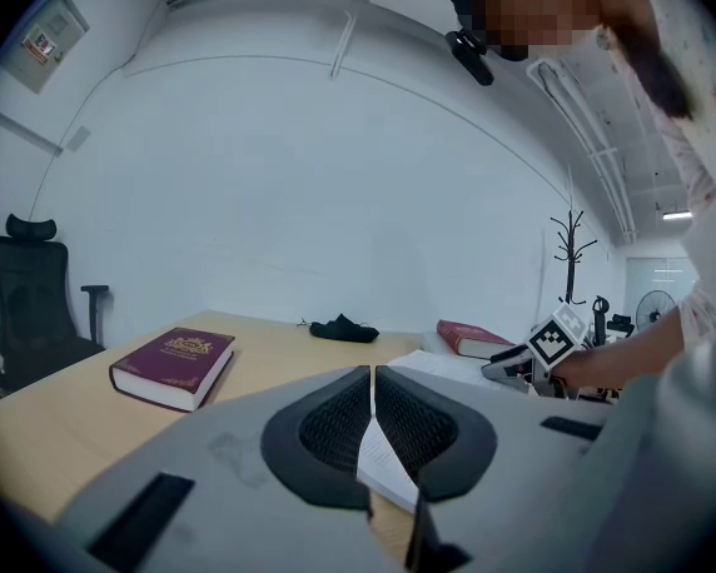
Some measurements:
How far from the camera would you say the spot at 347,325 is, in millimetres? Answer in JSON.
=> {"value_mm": 744}
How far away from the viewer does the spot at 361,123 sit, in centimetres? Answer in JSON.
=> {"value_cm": 73.0}
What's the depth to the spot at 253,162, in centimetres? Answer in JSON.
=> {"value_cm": 65.1}
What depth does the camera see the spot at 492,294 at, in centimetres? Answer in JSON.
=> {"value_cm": 99.8}
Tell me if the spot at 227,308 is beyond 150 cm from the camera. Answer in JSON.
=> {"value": false}
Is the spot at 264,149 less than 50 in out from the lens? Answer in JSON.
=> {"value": true}
